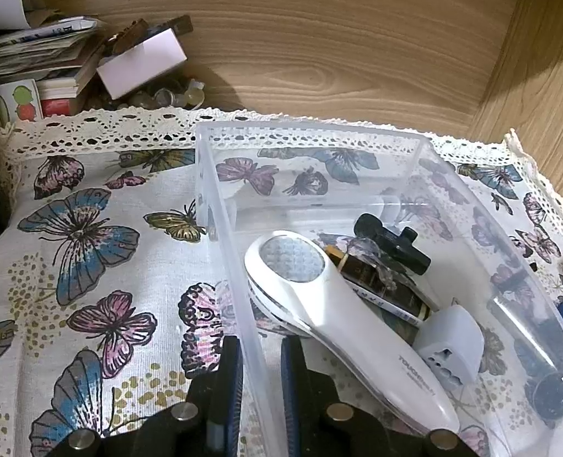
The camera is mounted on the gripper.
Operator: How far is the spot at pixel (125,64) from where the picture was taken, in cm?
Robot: 23.2 cm.
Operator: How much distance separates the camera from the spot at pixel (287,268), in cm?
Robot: 16.5 cm.
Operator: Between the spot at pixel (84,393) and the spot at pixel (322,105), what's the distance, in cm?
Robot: 37.6 cm.
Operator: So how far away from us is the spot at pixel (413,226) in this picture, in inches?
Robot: 10.4 in.
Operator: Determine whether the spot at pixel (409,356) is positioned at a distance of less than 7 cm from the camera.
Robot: No.
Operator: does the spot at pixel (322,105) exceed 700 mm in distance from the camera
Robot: No.
